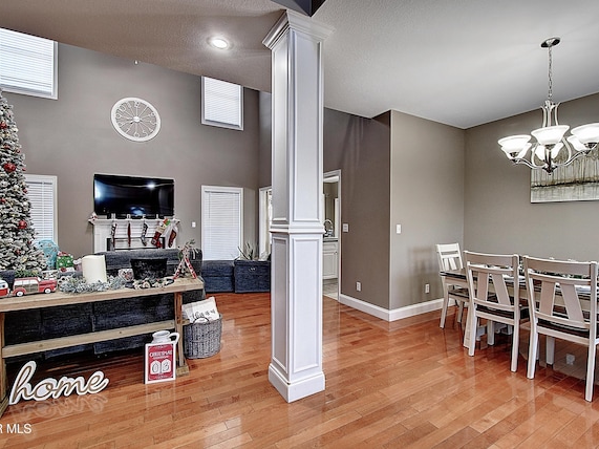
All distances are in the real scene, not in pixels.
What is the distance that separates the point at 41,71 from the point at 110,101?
45.7 inches

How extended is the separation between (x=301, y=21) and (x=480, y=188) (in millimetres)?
3486

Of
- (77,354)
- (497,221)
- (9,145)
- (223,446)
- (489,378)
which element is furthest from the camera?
(497,221)

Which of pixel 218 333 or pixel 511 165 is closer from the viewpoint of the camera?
pixel 218 333

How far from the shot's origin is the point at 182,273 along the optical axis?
2.78 m

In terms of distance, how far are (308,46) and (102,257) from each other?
2258 mm

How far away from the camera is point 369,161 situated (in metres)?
4.11

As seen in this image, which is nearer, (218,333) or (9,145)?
(218,333)

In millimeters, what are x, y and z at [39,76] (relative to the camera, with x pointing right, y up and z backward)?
(-4910, 2813, -6029)

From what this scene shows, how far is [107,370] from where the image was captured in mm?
2599

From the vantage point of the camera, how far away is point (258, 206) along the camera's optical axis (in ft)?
25.6

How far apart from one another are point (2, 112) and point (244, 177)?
4.63 metres

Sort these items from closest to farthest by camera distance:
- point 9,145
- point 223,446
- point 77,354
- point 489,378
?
point 223,446 < point 489,378 < point 77,354 < point 9,145

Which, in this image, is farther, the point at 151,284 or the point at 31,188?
the point at 31,188

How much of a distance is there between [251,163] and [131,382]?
6019 mm

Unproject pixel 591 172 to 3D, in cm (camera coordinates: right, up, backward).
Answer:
(315, 56, -317)

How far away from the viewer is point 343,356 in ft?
9.32

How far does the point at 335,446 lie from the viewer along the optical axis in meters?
1.71

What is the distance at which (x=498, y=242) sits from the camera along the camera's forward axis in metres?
4.08

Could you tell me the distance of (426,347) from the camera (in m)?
3.00

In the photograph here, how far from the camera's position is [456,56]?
252 cm

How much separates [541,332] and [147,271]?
3.19 m

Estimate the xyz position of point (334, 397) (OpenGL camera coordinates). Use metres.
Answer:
(0.25, -1.23, -2.18)
